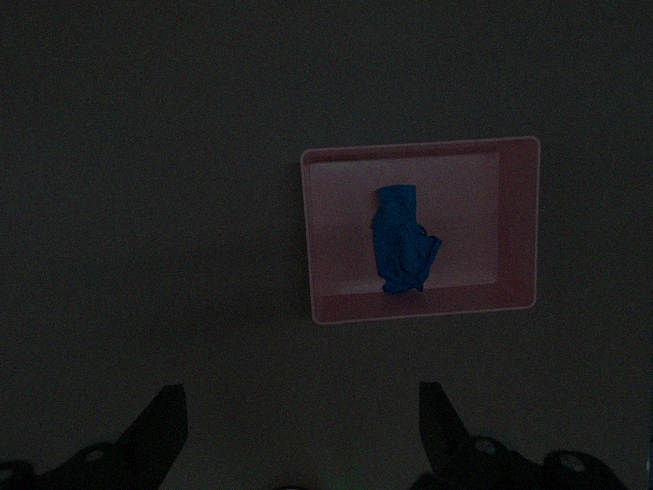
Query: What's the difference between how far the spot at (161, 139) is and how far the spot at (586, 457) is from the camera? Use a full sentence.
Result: Measured from the camera, the spot at (161, 139) sits behind the spot at (586, 457) by 491 mm.
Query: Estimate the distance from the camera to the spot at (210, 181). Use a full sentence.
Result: The spot at (210, 181) has a depth from the camera of 600 mm.
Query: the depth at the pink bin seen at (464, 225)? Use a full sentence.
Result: The estimated depth of the pink bin seen at (464, 225) from the camera is 627 mm.
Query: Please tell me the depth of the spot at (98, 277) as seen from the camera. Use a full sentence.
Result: Looking through the camera, the spot at (98, 277) is about 621 mm away.
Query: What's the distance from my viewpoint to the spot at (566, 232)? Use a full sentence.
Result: The estimated depth of the spot at (566, 232) from the camera is 632 mm.
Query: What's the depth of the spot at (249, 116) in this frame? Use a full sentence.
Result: From where the picture was taken, the spot at (249, 116) is about 585 mm away.
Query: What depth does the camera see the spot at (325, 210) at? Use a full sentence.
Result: Measured from the camera, the spot at (325, 210) is 617 mm away.
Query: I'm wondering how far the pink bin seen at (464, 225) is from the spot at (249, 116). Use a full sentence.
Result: From the spot at (249, 116) to the pink bin seen at (464, 225) it is 372 mm.
